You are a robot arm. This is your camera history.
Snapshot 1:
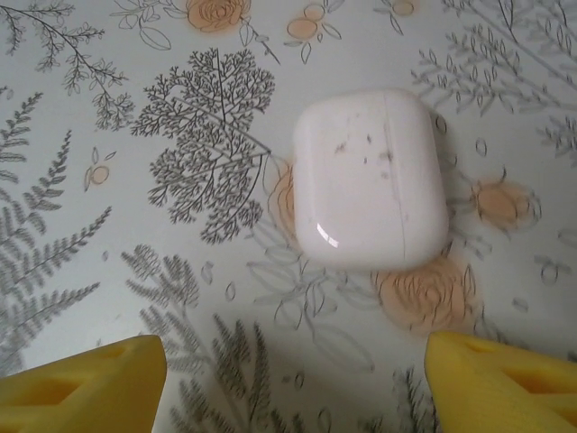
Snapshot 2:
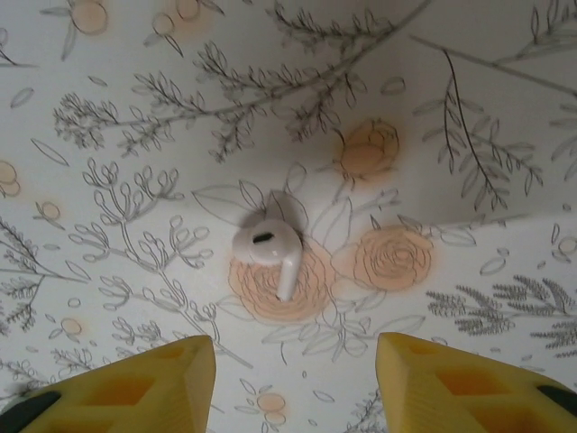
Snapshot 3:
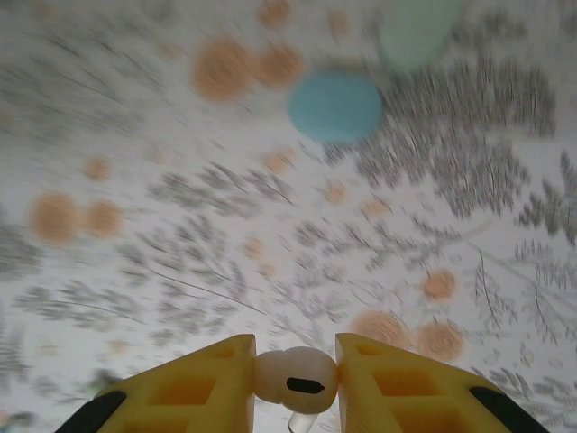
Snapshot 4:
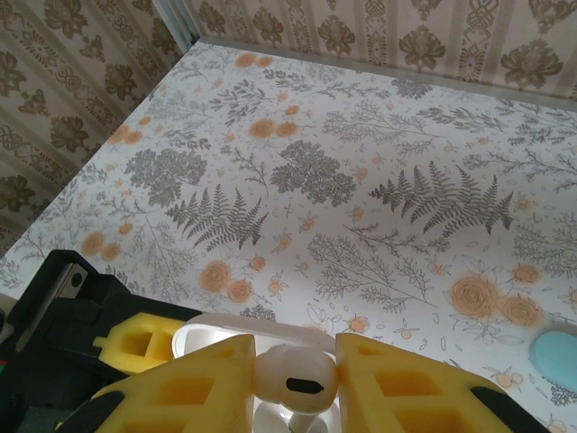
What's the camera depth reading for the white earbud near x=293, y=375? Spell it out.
eight centimetres
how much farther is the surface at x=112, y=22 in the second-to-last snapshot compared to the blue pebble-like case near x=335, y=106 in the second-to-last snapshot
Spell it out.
four centimetres
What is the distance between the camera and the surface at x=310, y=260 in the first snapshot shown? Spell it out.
twelve centimetres
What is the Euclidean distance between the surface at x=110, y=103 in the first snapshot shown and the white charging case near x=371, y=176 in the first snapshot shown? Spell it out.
twelve centimetres
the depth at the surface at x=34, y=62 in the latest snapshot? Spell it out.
fifty-six centimetres
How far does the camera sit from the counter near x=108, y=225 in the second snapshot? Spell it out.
thirteen centimetres
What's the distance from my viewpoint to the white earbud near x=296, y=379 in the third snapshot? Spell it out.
eight centimetres
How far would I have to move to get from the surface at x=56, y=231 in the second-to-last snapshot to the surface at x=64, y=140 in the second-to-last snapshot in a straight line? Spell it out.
seven centimetres
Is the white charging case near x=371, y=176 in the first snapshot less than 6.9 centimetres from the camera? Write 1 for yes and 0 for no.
0
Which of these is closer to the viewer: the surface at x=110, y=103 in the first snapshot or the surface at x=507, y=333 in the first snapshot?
the surface at x=507, y=333 in the first snapshot
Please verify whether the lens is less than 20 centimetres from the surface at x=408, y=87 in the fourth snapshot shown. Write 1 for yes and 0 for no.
0
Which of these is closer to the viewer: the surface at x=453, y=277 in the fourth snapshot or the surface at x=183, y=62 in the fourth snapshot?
the surface at x=453, y=277 in the fourth snapshot
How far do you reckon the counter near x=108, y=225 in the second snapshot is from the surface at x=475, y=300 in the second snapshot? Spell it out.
fourteen centimetres
